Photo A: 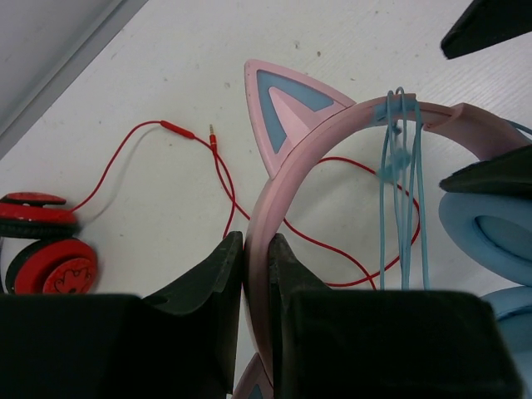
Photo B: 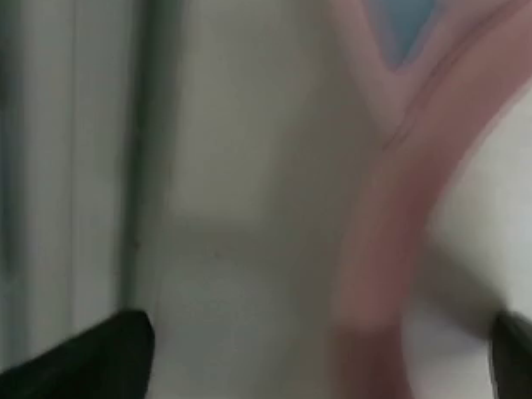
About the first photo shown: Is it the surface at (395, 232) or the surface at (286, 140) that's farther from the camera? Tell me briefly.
My answer is the surface at (395, 232).

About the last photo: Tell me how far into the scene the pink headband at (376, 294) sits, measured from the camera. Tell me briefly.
Looks like 13.6 cm.

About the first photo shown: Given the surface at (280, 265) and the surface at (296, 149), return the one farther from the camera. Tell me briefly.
The surface at (296, 149) is farther.

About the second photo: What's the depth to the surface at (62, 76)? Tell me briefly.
The camera is 13.3 cm from the surface at (62, 76).

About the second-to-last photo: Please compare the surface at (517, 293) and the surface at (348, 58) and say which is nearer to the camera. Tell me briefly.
The surface at (517, 293) is closest.

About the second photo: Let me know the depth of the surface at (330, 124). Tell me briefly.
12.7 cm, roughly.

